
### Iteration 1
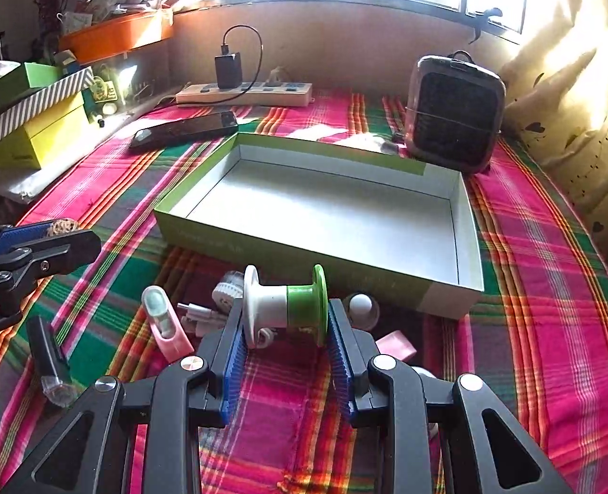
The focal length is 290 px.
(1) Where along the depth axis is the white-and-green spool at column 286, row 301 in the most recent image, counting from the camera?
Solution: That's 10.6 centimeters.

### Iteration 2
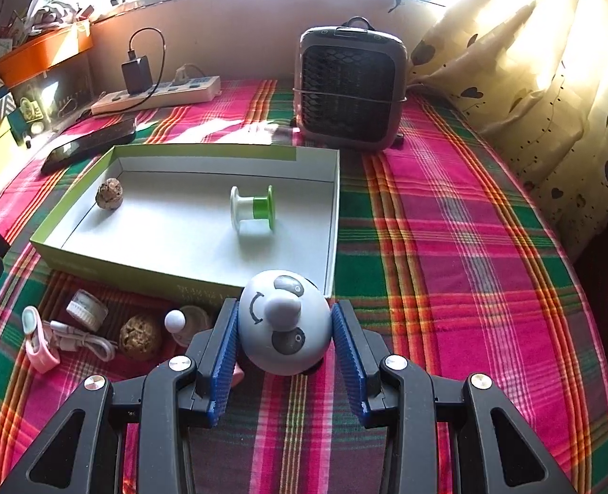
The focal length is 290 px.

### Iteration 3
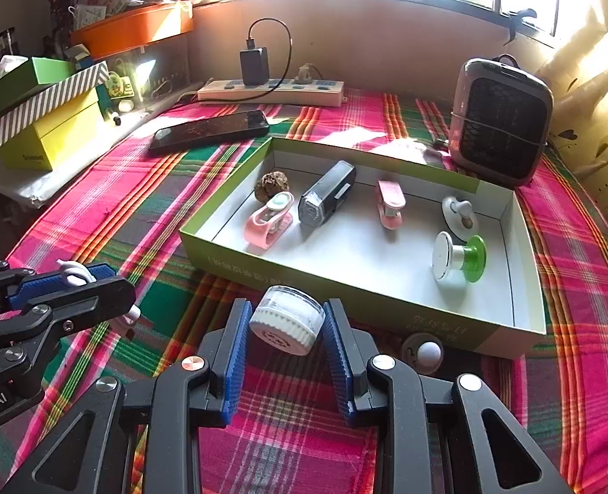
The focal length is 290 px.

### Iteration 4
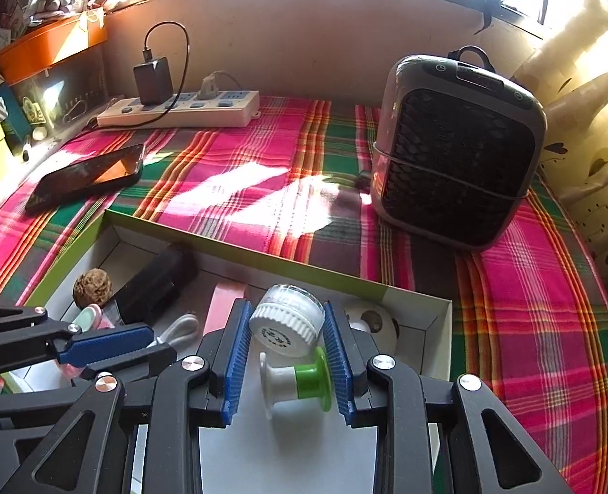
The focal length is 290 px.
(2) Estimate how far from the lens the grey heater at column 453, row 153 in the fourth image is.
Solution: 15.8 centimeters or so.
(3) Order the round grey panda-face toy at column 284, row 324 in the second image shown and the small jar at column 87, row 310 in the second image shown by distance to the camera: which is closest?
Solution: That would be the round grey panda-face toy.
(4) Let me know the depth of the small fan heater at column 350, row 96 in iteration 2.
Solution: 25.4 centimeters.
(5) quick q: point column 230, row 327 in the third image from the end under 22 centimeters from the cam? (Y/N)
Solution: Y
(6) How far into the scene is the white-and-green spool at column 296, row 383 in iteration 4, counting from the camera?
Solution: That's 12.0 centimeters.
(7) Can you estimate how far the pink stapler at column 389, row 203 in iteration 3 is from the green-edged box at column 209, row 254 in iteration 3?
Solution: Close to 13.2 centimeters.
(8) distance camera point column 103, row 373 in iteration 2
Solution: Maybe 13.8 centimeters.
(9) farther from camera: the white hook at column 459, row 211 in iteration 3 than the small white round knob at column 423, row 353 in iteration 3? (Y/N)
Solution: Y
